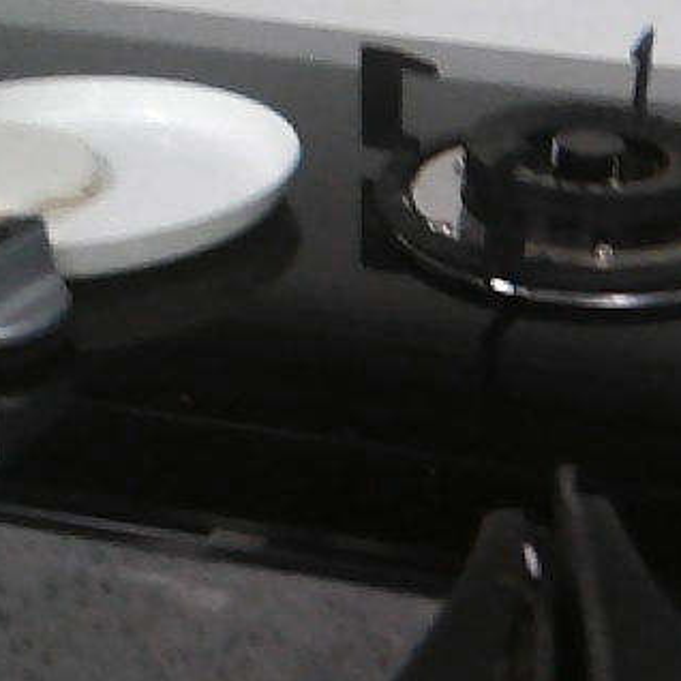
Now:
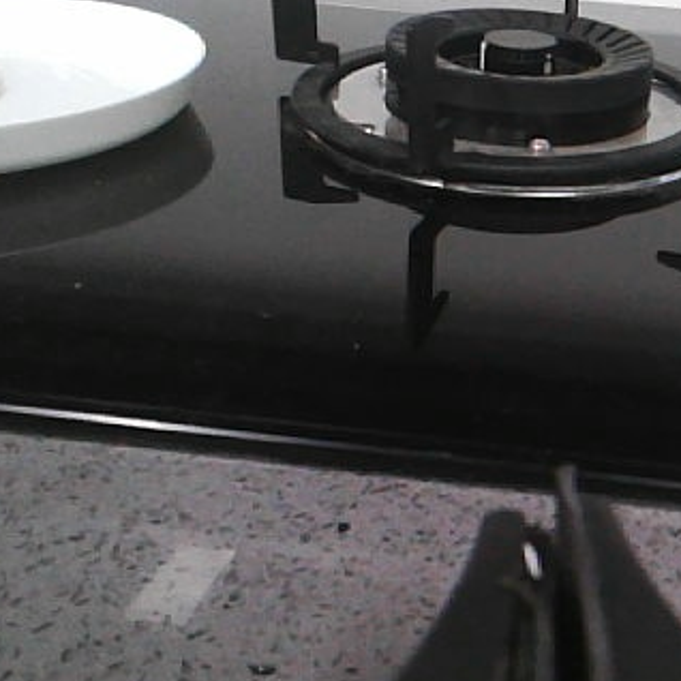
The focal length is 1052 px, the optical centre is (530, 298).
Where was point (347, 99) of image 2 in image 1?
[426, 190]
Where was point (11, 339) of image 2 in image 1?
[133, 451]
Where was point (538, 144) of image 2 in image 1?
[602, 249]
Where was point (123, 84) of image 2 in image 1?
[222, 173]
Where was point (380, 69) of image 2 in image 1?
[457, 158]
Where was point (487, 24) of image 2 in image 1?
[559, 119]
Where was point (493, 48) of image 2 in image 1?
[564, 152]
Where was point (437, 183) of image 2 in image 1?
[507, 286]
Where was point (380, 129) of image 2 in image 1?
[456, 228]
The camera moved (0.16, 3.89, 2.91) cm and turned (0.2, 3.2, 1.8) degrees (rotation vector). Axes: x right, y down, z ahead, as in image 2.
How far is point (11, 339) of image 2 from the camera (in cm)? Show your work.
Match in image 1: (133, 451)
Lens distortion: small
Corrected for the turn = (133, 451) rotated by (-0.2, -3.2, -1.8) degrees = (69, 472)
Disparity in y = 472 - 339 = 133 px
Pixels from centre = 472 - 298 = 174 px
Depth = (focal length × move down - pixels from centre × move ahead) / disparity = (1052 × 3.89 - 174 × 2.91) / 133 = (4092.28 - 506.34) / 133 = 3585.94 / 133 = 27.0 cm
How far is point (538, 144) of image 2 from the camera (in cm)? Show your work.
Match in image 1: (602, 249)
Lens distortion: small
Corrected for the turn = (602, 249) rotated by (-0.2, -3.2, -1.8) degrees = (542, 251)
Disparity in y = 251 - 144 = 107 px
Pixels from centre = 251 - 298 = -47 px
Depth = (focal length × move down - pixels from centre × move ahead) / disparity = (1052 × 3.89 - (-47) × 2.91) / 107 = (4092.28 - (-136.77)) / 107 = 4229.05 / 107 = 39.5 cm
